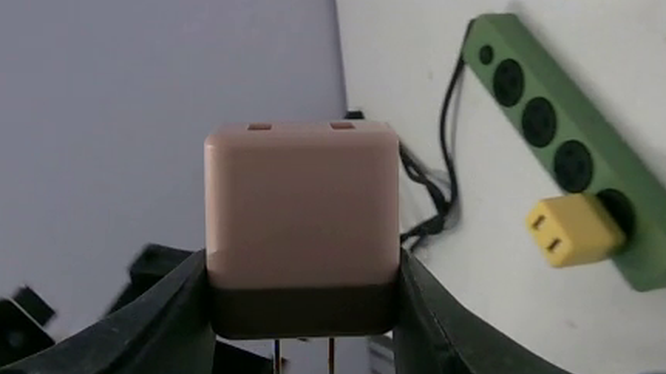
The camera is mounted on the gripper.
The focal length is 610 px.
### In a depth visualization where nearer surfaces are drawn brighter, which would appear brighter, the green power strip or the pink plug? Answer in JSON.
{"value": "the pink plug"}

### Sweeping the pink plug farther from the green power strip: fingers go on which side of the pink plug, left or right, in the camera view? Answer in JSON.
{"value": "right"}

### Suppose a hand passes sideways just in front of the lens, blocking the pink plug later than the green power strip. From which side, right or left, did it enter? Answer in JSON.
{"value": "right"}

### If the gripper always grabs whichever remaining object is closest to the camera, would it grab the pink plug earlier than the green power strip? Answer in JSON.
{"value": "yes"}

